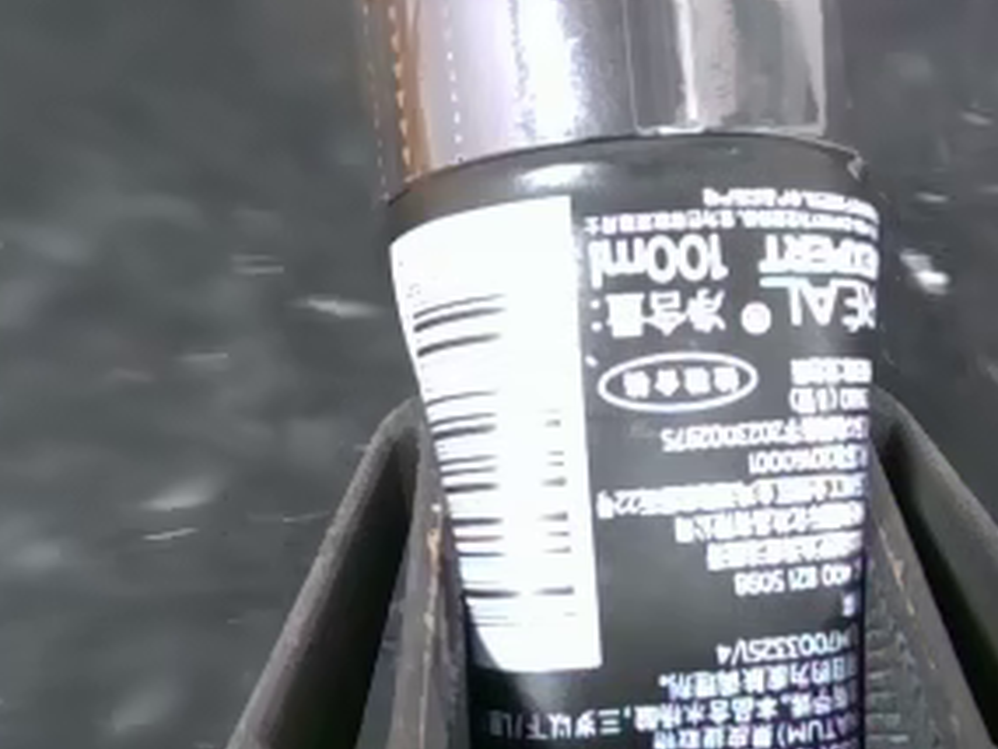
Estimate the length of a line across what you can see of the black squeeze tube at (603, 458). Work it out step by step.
Physical span ~ 3.6 cm
Edges: (444, 476), (865, 429)
Span in pixels = sqrt((865 - 444)**2 + (476 - 429)**2) = 424 px
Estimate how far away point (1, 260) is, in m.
0.190
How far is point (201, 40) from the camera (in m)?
0.200
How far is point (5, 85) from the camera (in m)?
0.198
